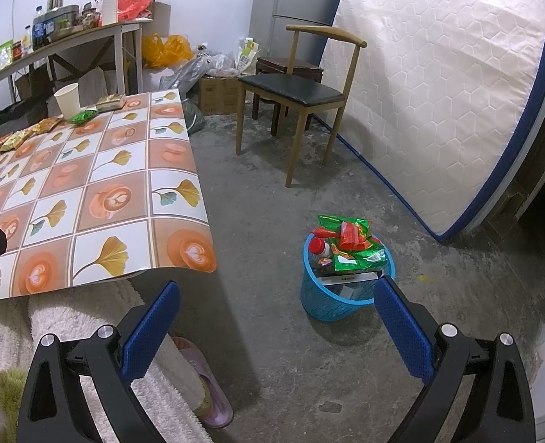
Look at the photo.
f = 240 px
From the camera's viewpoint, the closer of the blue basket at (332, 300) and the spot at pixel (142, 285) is the blue basket at (332, 300).
